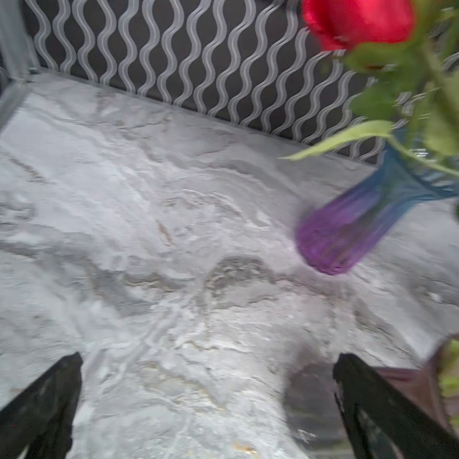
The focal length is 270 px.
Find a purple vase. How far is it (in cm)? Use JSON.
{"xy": [340, 232], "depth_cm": 41.0}
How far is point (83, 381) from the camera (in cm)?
30.2
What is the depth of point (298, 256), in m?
0.471
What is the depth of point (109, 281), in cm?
36.8
